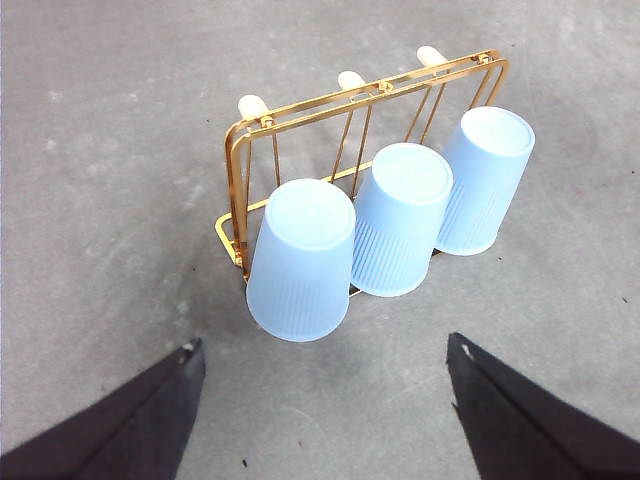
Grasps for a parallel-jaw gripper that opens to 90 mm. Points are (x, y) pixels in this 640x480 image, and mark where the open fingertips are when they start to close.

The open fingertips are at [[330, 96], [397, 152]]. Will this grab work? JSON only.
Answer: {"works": true}

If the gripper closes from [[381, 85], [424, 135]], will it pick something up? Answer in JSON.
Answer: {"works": true}

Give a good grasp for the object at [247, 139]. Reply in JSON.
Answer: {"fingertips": [[395, 85], [428, 125]]}

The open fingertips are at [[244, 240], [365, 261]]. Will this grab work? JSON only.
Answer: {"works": true}

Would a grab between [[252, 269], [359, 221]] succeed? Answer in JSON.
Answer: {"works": true}

